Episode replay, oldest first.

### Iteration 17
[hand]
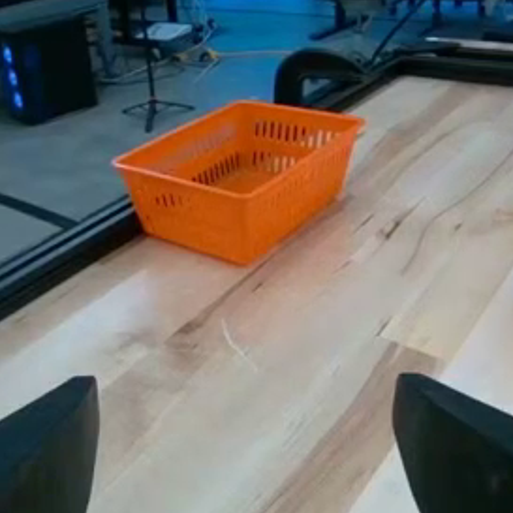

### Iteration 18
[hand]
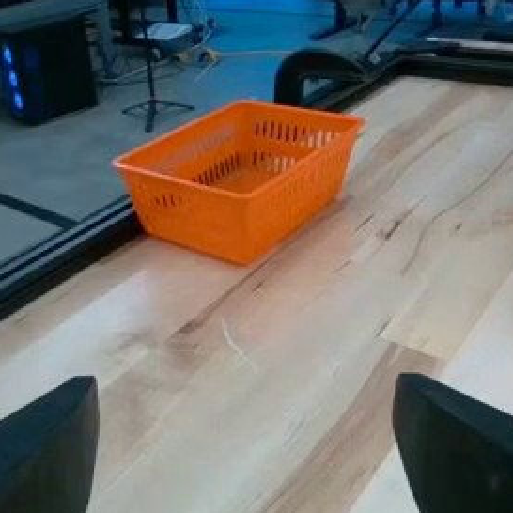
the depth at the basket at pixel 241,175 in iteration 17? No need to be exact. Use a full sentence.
The depth at the basket at pixel 241,175 in iteration 17 is 49cm.

